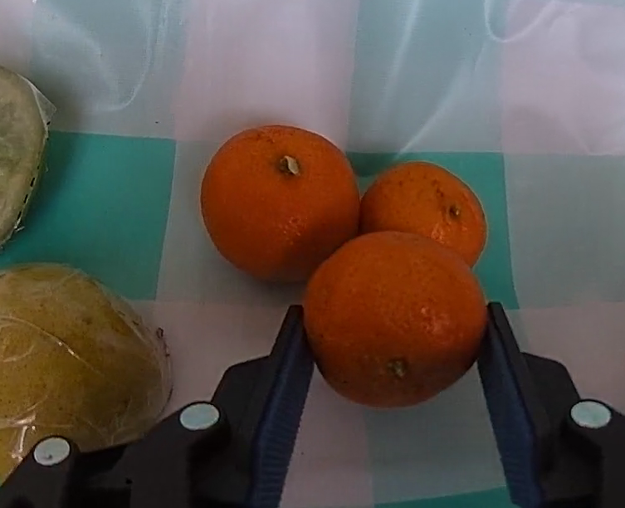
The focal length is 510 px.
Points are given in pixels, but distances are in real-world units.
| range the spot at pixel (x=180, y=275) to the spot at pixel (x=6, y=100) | 75 millimeters |
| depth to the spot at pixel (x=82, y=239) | 151 millimeters |
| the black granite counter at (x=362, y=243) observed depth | No black granite counter visible |
